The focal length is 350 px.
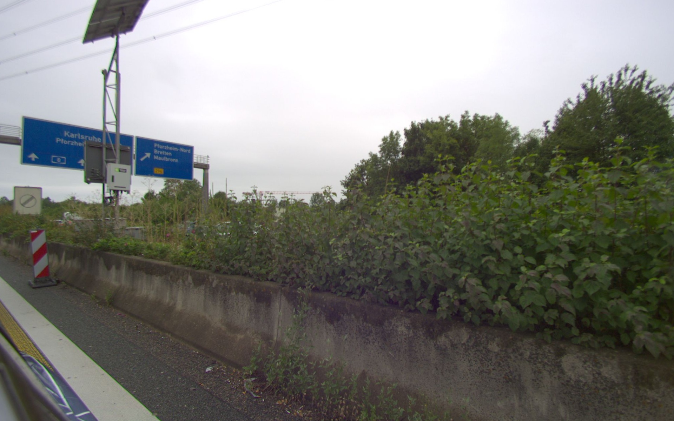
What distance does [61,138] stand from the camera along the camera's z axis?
33561 mm

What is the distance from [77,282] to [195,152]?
129 ft

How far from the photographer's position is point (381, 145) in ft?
121

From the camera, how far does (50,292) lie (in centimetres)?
692

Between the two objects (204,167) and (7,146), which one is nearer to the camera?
(7,146)

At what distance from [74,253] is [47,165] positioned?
3305 centimetres

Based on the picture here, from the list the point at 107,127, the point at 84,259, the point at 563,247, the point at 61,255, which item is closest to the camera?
the point at 563,247

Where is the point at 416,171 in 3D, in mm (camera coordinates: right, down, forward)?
(8152, -3602, 33820)

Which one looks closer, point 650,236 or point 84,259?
point 650,236

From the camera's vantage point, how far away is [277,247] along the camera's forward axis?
394 centimetres

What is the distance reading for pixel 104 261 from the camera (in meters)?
6.49

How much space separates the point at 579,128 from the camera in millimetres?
22832

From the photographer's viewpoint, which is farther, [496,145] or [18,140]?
[18,140]

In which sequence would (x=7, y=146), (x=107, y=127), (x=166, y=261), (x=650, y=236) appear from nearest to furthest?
(x=650, y=236)
(x=166, y=261)
(x=107, y=127)
(x=7, y=146)

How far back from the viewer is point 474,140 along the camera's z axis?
30.7 meters

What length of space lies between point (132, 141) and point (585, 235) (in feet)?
144

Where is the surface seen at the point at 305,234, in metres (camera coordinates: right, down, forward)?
(-0.27, 0.25, 3.60)

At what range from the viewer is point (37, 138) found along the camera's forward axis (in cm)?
3220

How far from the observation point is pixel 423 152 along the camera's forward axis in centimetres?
3564

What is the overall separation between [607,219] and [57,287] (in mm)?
9273

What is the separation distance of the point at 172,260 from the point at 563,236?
5.00m

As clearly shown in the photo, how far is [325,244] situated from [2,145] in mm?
40664

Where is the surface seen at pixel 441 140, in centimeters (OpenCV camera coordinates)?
(1036, -635, 3319)
